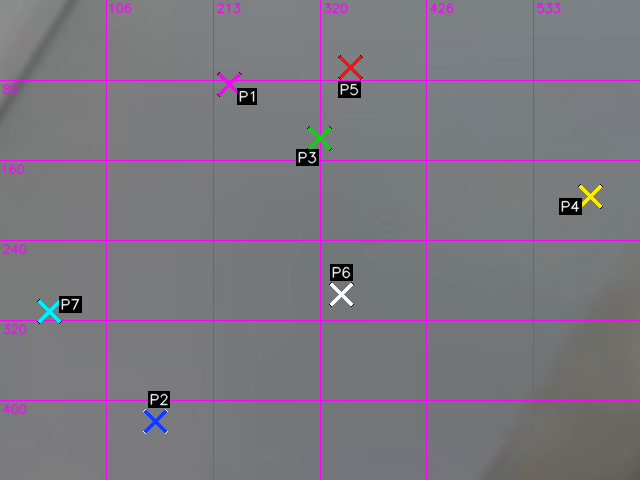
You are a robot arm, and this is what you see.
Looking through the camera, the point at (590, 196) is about 649 mm away.
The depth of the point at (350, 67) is 662 mm.
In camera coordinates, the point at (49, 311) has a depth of 671 mm.
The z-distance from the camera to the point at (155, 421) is 664 mm.
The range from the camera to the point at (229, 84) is 667 mm.
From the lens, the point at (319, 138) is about 662 mm away.
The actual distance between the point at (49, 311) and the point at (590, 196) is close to 320 mm.
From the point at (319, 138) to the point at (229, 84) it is 60 mm.
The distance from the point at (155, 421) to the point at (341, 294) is 131 mm.
